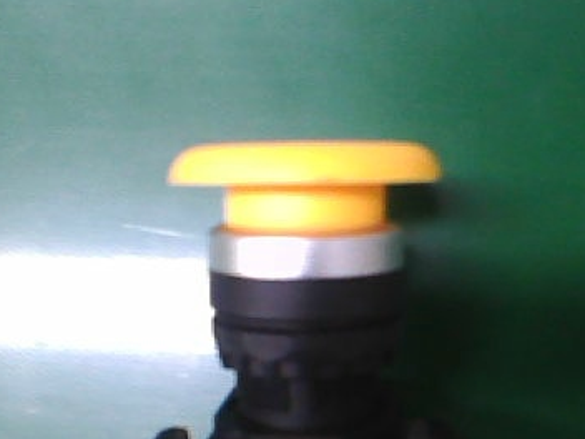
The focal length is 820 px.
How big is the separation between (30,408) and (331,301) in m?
0.076

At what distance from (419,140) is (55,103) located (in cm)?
6.9

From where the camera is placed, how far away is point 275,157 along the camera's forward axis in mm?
105

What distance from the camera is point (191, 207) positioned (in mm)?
152

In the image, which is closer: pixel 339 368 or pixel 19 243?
pixel 339 368

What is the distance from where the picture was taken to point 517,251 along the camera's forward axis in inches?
5.75

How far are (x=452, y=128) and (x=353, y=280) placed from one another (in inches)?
2.20

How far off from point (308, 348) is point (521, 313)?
0.187 feet

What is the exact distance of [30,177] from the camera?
0.511 feet

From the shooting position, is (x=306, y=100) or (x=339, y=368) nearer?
(x=339, y=368)

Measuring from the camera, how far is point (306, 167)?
104mm

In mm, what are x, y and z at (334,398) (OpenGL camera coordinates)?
(6, -23, -106)

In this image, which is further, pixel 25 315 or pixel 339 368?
pixel 25 315

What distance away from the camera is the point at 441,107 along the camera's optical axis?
15.0 cm

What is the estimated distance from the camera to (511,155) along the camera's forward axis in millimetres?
148

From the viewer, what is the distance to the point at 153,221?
0.153m

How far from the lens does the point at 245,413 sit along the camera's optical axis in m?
0.109

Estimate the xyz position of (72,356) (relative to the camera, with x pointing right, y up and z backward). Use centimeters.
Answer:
(-4.1, -2.5, -15.1)

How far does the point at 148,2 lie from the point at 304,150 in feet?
0.222

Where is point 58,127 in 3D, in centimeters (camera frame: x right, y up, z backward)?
(-4.4, 1.7, -15.6)
